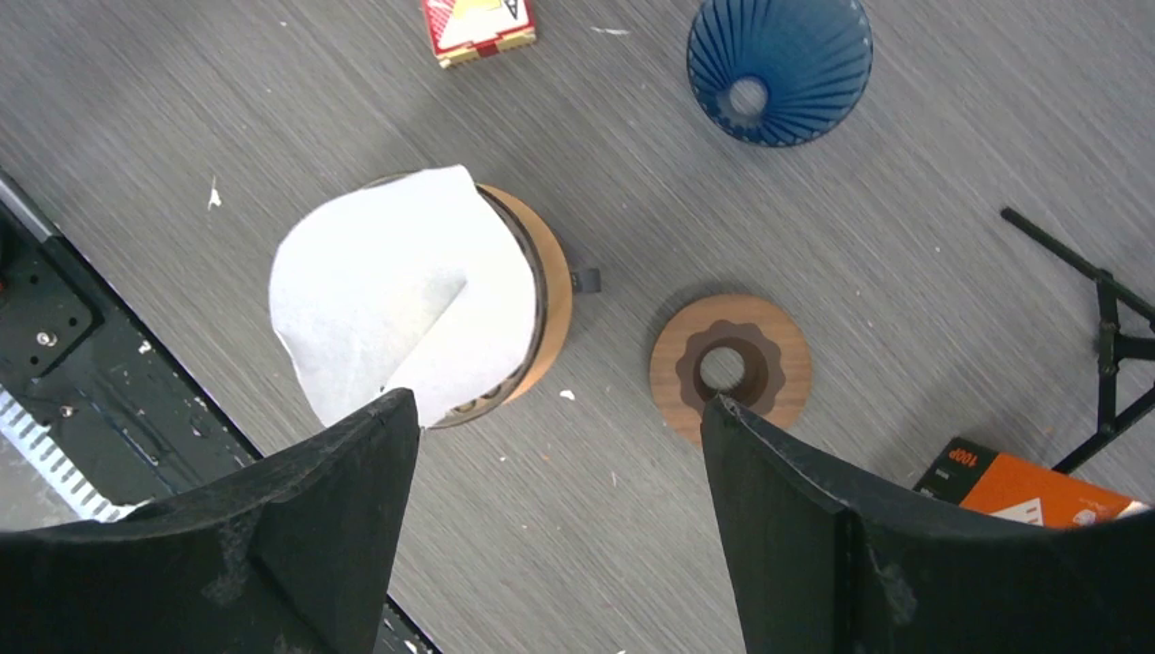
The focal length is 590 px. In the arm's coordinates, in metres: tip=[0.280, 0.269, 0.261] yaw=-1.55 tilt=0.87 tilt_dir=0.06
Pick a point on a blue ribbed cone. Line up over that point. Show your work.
Blue ribbed cone: pixel (792, 47)
Spot straight below the gripper: (582, 357)
Offset right in the picture ≈ 0.123 m
Offset up in the picture ≈ 0.180 m
Picture right, in the arm's axes = (cos(yaw), sin(yaw)) = (cos(-1.55), sin(-1.55)) = (0.021, -1.000)
Picture up, in the arm's axes = (-sin(yaw), cos(yaw)) = (1.000, 0.021)
Move = offset right * picture right + offset up * picture up = 0.123 * (0.021, -1.000) + 0.180 * (1.000, 0.021) = (0.183, -0.119) m
Target = tip + move = (0.280, 0.269) + (0.183, -0.119) = (0.463, 0.150) m
Length of the move = sqrt(0.183^2 + (-0.119)^2) = 0.218 m
Lined up before the move (within 0.02 m)? 0.218 >= 0.02, so no
